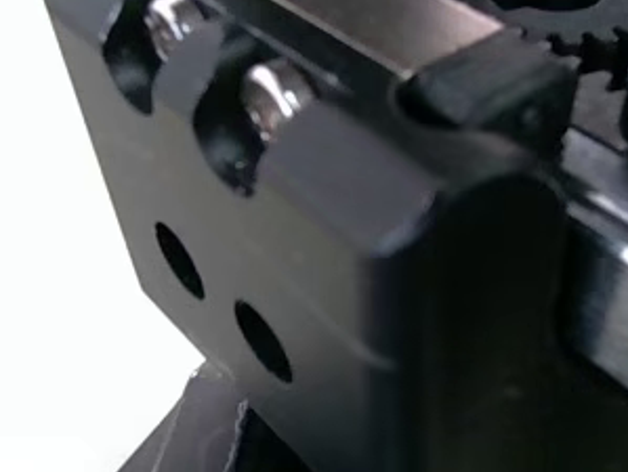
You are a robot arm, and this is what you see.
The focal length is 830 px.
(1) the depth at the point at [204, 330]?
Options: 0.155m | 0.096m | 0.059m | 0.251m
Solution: 0.059m
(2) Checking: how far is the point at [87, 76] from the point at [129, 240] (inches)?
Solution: 0.5in
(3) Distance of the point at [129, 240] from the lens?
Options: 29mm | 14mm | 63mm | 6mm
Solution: 63mm
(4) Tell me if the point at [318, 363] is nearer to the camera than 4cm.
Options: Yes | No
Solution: No
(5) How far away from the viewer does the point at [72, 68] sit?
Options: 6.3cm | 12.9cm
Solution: 6.3cm
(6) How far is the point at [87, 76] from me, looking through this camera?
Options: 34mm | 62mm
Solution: 62mm
